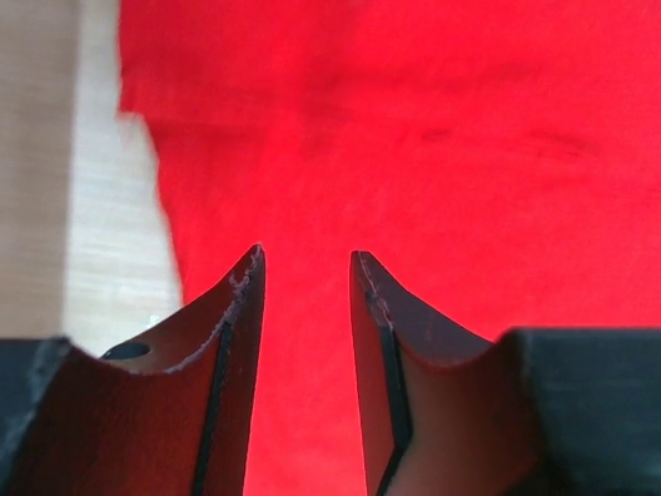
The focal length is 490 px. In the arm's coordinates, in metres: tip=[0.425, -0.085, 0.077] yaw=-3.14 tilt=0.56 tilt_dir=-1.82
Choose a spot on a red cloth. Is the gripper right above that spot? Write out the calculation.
Red cloth: at (463, 88)
Where the gripper would land: (289, 194)
Offset right in the picture ≈ 0.071 m
Offset up in the picture ≈ 0.043 m
Picture right, in the arm's axes = (cos(yaw), sin(yaw)) = (cos(-3.14), sin(-3.14)) = (-1.000, -0.002)
Picture up, in the arm's axes = (-sin(yaw), cos(yaw)) = (0.002, -1.000)
Move = offset right * picture right + offset up * picture up = 0.071 * (-1.000, -0.002) + 0.043 * (0.002, -1.000) = (-0.071, -0.043) m
Target = tip + move = (0.425, -0.085) + (-0.071, -0.043) = (0.354, -0.128) m
Length of the move = sqrt((-0.071)^2 + (-0.043)^2) = 0.083 m
Lined up (within 0.02 m)? 0.083 >= 0.02, so no
